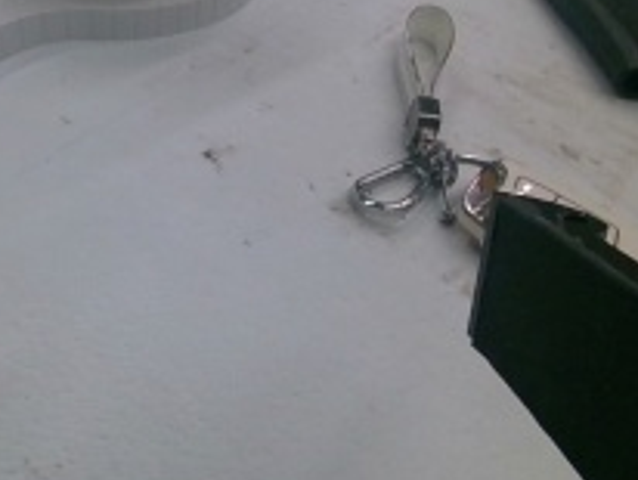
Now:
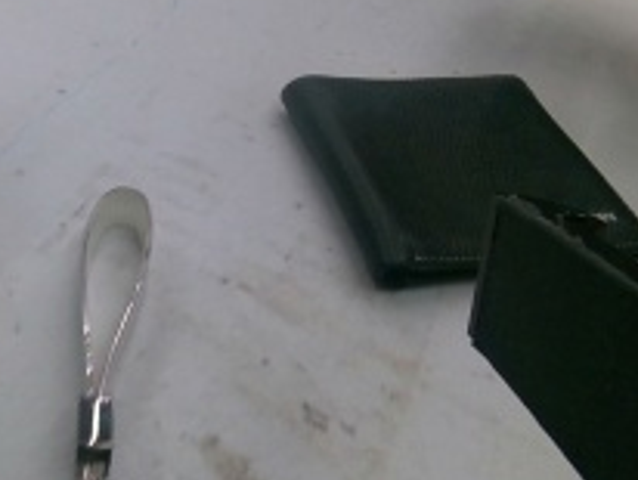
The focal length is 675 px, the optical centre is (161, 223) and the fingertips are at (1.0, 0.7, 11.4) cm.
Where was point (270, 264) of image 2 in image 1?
[532, 73]
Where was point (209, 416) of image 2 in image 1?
[492, 139]
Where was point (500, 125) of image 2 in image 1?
out of view
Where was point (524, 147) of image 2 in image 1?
out of view
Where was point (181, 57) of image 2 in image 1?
out of view
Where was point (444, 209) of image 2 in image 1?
out of view
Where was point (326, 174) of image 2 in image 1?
[574, 29]
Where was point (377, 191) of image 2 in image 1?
[623, 31]
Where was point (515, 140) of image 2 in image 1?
out of view
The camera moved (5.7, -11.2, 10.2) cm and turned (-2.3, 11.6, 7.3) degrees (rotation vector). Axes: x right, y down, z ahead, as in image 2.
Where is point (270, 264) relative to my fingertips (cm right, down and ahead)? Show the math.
Same point in image 1: (532, 73)
Lens distortion: small
Without the rotation = (532, 73) rotated by (2.3, -11.6, -7.3) degrees = (352, 23)
Parallax in y = 23 - 264 = -241 px
Pixels from centre = 23 - 223 = -200 px
Depth = (focal length * move down - pixels from centre * move ahead) / parallax = (675 * (-11.2) - (-200) * 10.2) / (-241) = (-7560 - (-2040)) / (-241) = -5520 / (-241) = 22.9 cm
Right of the camera = (x - centre x) * depth / focal length = (270 - 161) * 22.9 / 675 = 3.7 cm
Down from the camera = (y - centre y) * depth / focal length = (264 - 223) * 22.9 / 675 = 1.4 cm
Offset = (right, down, depth) - fingertips = (3.7, 1.4, 22.9) - (1.0, 0.7, 11.4) = (2.7, 0.7, 11.5) cm
Between the fingers? no
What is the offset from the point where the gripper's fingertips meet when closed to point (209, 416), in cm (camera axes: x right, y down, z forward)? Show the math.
Same point in image 1: (492, 139)
Lens distortion: small
Without the rotation = (492, 139) rotated by (2.3, -11.6, -7.3) degrees = (324, 88)
Parallax in y = 88 - 416 = -328 px
Pixels from centre = 88 - 223 = -135 px
Depth = (focal length * move down - pixels from centre * move ahead) / parallax = (675 * (-11.2) - (-135) * 10.2) / (-328) = (-7560 - (-1377)) / (-328) = -6183 / (-328) = 18.9 cm
Right of the camera = (x - centre x) * depth / focal length = (209 - 161) * 18.9 / 675 = 1.3 cm
Down from the camera = (y - centre y) * depth / focal length = (416 - 223) * 18.9 / 675 = 5.4 cm
Offset = (right, down, depth) - fingertips = (1.3, 5.4, 18.9) - (1.0, 0.7, 11.4) = (0.3, 4.7, 7.5) cm
Between the fingers? no
